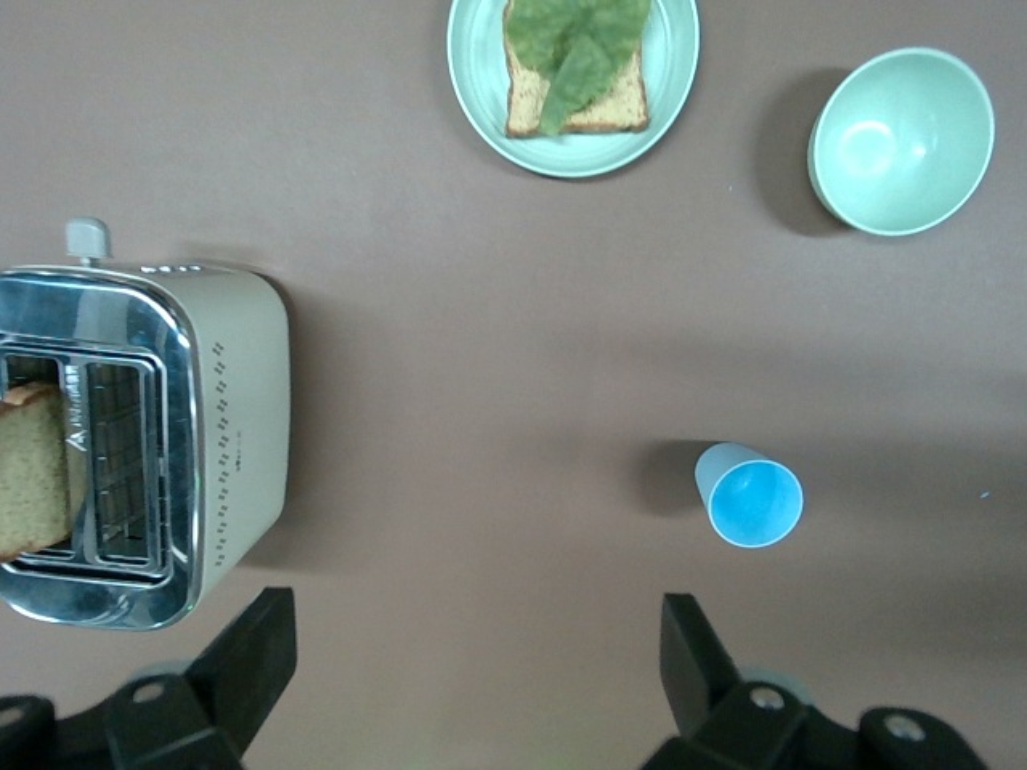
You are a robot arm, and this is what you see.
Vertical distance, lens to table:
56.1cm.
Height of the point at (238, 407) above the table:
11.9cm.
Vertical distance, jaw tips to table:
41.4cm.
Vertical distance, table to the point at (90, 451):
17.5cm.
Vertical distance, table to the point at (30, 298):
18.0cm.
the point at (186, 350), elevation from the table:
17.7cm.
